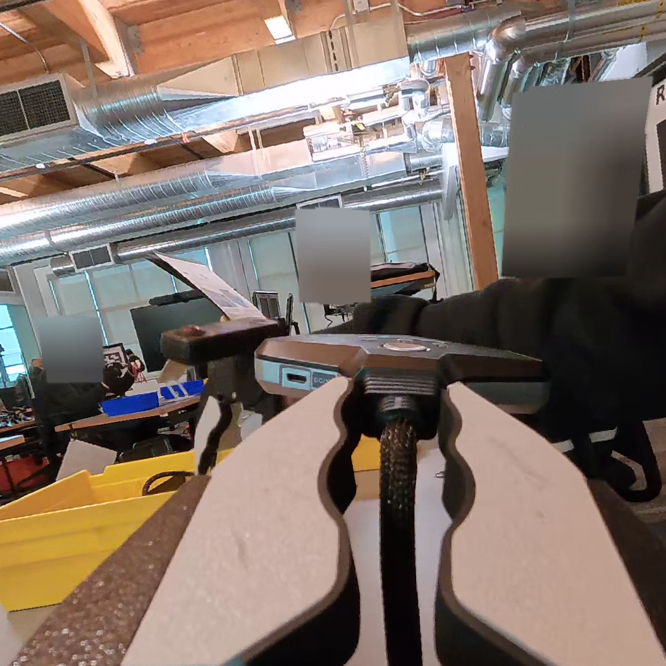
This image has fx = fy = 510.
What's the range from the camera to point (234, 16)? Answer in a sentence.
The z-distance from the camera to point (234, 16) is 4430 mm.
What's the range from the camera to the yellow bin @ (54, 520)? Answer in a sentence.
The z-distance from the camera to the yellow bin @ (54, 520) is 519 mm.
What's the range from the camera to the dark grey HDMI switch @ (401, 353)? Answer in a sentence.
The z-distance from the camera to the dark grey HDMI switch @ (401, 353) is 157 mm.
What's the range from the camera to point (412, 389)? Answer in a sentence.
The z-distance from the camera to point (412, 389) is 133 mm.
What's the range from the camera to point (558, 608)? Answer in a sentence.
The z-distance from the camera to point (558, 608) is 60 mm.
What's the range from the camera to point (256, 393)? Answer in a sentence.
The z-distance from the camera to point (256, 393) is 514 mm.
